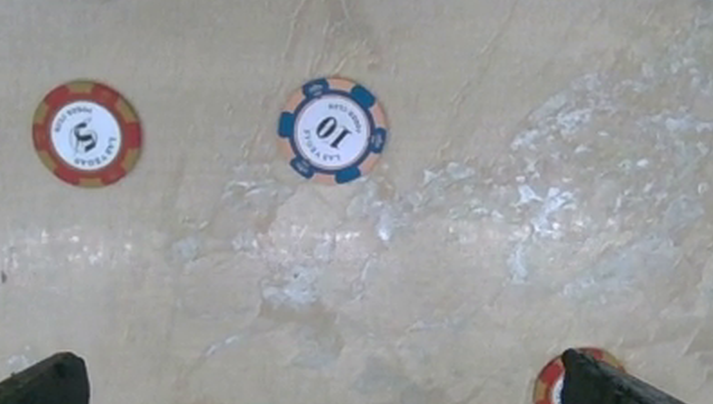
From where the picture was taken, pixel <457, 401> is about 0.331 metres away.
The distance from the camera to pixel <609, 163> is 0.303 metres.
Seen from the camera, pixel <76, 170> lies at a depth of 0.293 metres.
Between pixel <410, 356> and pixel <609, 163>, the distance is 0.110 metres.
